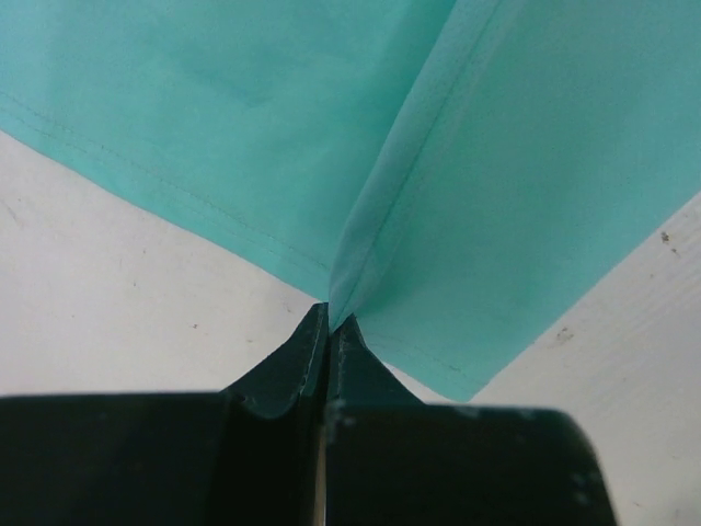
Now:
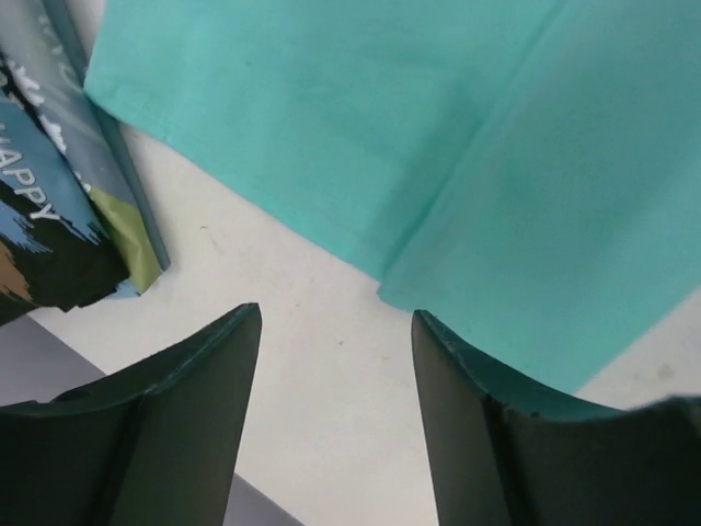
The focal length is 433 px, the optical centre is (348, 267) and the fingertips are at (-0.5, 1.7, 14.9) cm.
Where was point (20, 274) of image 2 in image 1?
out of view
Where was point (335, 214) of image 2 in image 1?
[165, 169]
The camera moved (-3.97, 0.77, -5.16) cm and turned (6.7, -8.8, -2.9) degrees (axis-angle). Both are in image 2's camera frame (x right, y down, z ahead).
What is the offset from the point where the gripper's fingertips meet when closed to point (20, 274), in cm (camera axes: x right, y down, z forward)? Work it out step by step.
Match in image 1: out of view, so can't triangulate
Estimated depth ≈ 26.5 cm
Right of the camera ≈ -20.4 cm
Down from the camera ≈ 0.4 cm
Offset = (right, down, depth) - fingertips = (-20.4, 0.4, 26.5) - (-0.5, 1.7, 14.9) = (-19.9, -1.3, 11.6) cm
Between the fingers? no
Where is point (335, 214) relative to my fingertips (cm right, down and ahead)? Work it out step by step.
Match in image 1: (165, 169)
Lens distortion: small
Without the rotation = (165, 169) rotated by (-6.7, 8.8, 2.9) degrees = (245, 218)
Parallax in x = 245 - 335 = -90 px
Pixels from centre = 245 - 348 = -103 px
Depth = (focal length × move right - pixels from centre × move ahead) / parallax = (433 × (-3.97) - (-103) × (-5.16)) / (-90) = (-1719.01 - 531.48) / (-90) = -2250.49 / (-90) = 25.0 cm
Right of the camera = (x - centre x) × depth / focal length = (335 - 348) × 25.0 / 433 = -0.8 cm
Down from the camera = (y - centre y) × depth / focal length = (214 - 267) × 25.0 / 433 = -3.1 cm
Offset = (right, down, depth) - fingertips = (-0.8, -3.1, 25.0) - (-0.5, 1.7, 14.9) = (-0.3, -4.8, 10.1) cm
Between the fingers? no
